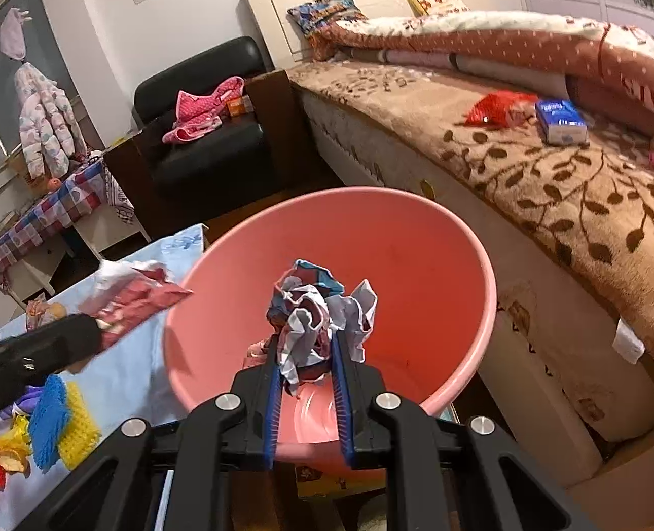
- Quick one: depth of the spot at pixel (195, 446)? A rough figure will do.
- The depth is 6 cm.
- Need depth of the pink plastic bucket at (412, 232) from the camera. A rough figure will do.
- It's 26 cm away.
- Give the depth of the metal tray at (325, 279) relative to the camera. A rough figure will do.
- There isn't a metal tray in this view.
